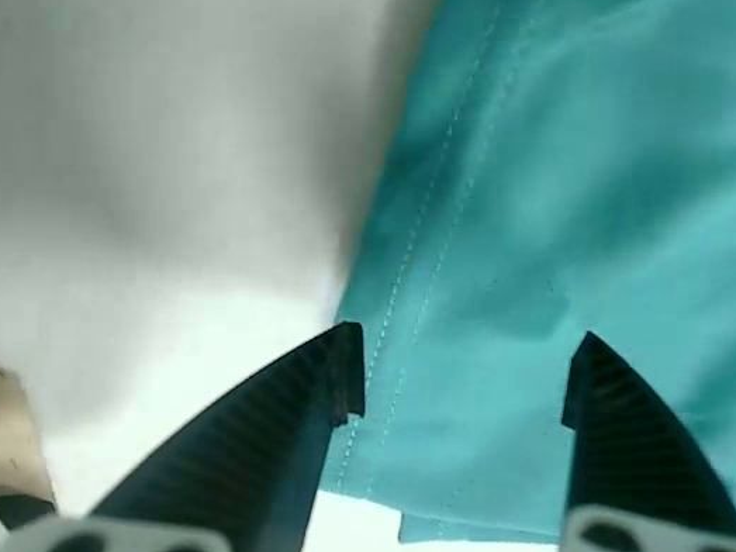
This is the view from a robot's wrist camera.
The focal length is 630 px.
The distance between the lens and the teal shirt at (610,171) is 12.7 centimeters.
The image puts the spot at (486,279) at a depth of 13.6 centimeters.
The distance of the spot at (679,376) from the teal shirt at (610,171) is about 5.4 centimeters.
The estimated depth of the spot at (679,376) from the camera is 14.6 centimeters.
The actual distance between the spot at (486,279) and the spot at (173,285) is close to 6.7 centimeters.
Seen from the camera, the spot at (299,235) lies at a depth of 13.3 centimeters.
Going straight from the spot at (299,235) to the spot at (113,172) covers 3.8 centimeters.
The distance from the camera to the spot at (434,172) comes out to 12.6 centimeters.
